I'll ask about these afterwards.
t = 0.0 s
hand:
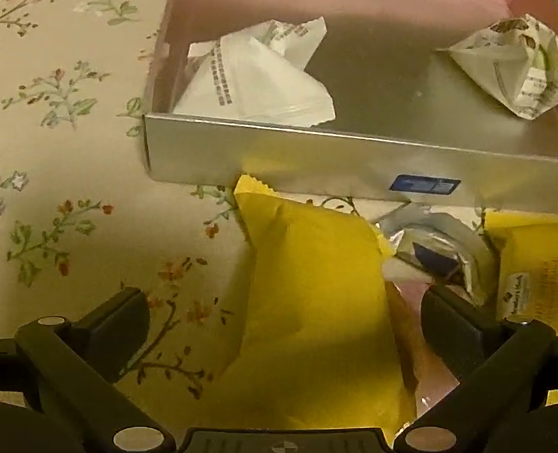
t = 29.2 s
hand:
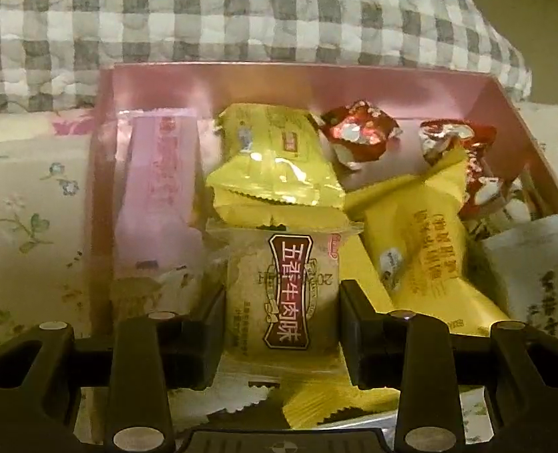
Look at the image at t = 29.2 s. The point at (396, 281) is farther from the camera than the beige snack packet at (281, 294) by 2.9 in.
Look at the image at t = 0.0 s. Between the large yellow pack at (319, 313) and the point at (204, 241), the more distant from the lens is the point at (204, 241).
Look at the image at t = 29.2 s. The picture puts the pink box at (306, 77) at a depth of 10.9 in.
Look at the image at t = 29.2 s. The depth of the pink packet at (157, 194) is 8.8 in.
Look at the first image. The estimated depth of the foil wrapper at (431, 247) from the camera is 8.2 in.
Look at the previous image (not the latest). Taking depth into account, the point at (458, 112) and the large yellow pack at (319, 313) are 7.1 in apart.
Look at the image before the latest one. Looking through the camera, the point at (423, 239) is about 8.3 in away.
